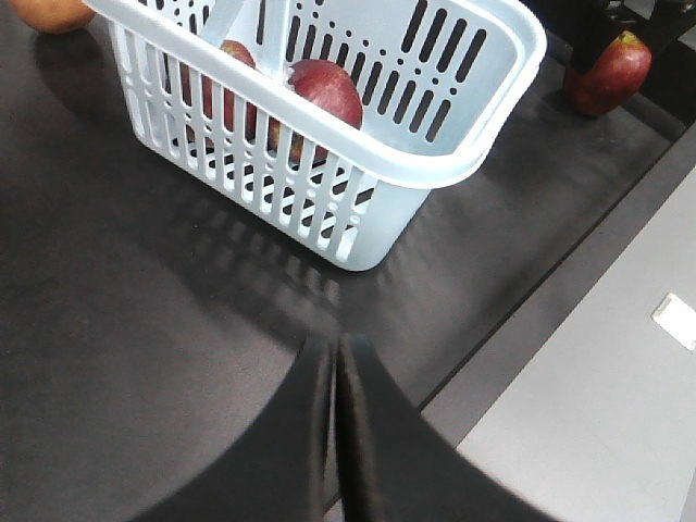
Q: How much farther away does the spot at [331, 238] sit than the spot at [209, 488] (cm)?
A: Roughly 29.9 centimeters.
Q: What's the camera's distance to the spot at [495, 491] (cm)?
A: Roughly 6.4 centimeters.
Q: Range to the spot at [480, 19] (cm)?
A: Roughly 37.3 centimeters.
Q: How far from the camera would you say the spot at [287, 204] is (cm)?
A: Roughly 38.2 centimeters.
